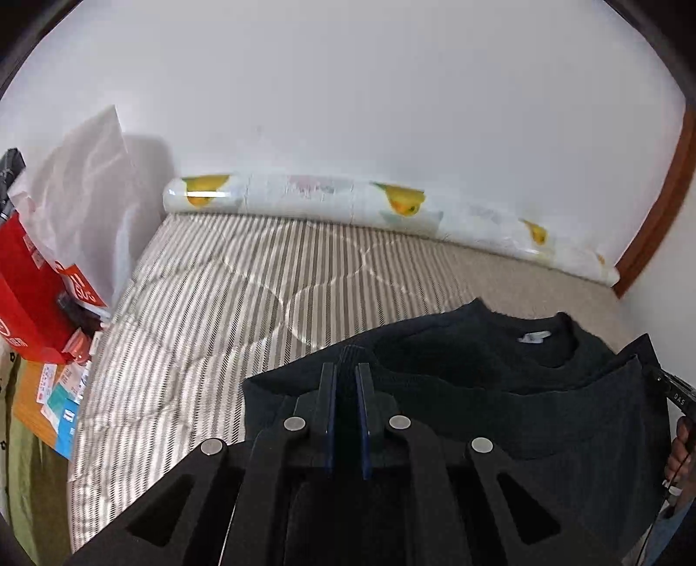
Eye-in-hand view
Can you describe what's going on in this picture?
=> A dark garment is laid out on a bed with a striped, quilted cover, and a black gripper in the foreground is pinching part of it. At the right edge, a hand is working a second gripper that holds another part of the garment. A long white roll with yellow patterns lies along the wall, and bags and small items are crowded together on the left.
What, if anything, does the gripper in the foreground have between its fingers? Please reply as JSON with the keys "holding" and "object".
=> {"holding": true, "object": "black garment"}
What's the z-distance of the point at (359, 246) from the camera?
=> The camera sees the point at (359, 246) at a depth of 11.4 inches.
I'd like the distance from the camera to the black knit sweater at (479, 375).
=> The black knit sweater at (479, 375) lies at roughly 7.5 inches from the camera.
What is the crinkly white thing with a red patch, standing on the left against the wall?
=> It is a white plastic bag.
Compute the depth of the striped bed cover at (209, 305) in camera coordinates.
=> The estimated depth of the striped bed cover at (209, 305) from the camera is 8.3 inches.
